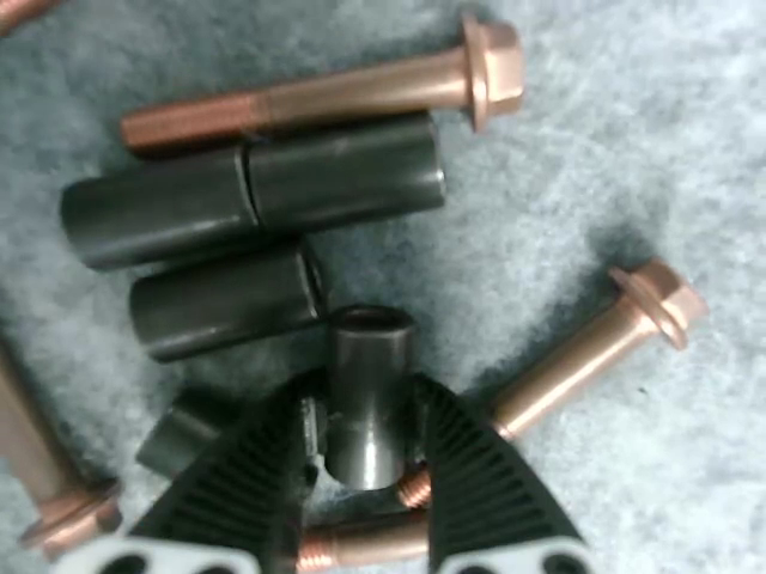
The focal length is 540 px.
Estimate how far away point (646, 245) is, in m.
0.109
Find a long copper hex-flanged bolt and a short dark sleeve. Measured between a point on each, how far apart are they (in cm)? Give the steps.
Long copper hex-flanged bolt: at (324, 97), depth ≈ 9.4 cm
Short dark sleeve: at (369, 383), depth ≈ 9.9 cm
Difference in the image plane ≈ 5.1 cm
Depth difference = 9.9 - 9.4 = 0.5 cm
Straight-line distance = √(difference in the image plane² + depth difference²) = √(5.1² + 0.5²) = 5.1 cm
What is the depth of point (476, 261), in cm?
11.0
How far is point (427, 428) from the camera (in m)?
0.102
